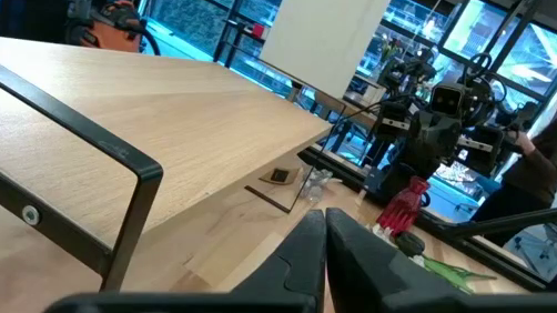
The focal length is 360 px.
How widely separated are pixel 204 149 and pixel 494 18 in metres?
4.68

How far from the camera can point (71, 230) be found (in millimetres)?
127

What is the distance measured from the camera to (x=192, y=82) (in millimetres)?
358

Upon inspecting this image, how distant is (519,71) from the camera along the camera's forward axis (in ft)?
12.11

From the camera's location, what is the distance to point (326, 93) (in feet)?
1.83

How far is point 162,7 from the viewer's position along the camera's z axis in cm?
468.4

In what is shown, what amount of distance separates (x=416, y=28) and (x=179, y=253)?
4.50m

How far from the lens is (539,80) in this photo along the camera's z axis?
3583 millimetres

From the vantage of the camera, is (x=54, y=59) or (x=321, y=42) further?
(x=321, y=42)

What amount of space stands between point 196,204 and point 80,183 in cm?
5.0

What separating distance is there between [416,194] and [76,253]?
0.56 meters

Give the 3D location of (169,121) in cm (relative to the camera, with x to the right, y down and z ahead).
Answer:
(-7.3, -2.3, 24.5)

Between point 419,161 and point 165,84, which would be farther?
point 419,161

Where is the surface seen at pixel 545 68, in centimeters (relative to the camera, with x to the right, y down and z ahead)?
(274.8, -91.0, 355.7)

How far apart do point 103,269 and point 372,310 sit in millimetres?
100

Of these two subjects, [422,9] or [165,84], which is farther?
[422,9]

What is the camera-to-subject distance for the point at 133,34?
3.51m

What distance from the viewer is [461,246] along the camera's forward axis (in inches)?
27.81

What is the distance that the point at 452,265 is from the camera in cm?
60.9

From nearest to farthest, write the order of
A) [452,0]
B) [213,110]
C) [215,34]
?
[213,110], [452,0], [215,34]

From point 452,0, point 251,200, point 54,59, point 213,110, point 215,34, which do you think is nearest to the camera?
point 54,59

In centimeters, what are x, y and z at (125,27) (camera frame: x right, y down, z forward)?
(-144.2, -122.3, 347.2)

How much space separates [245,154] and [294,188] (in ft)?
1.26
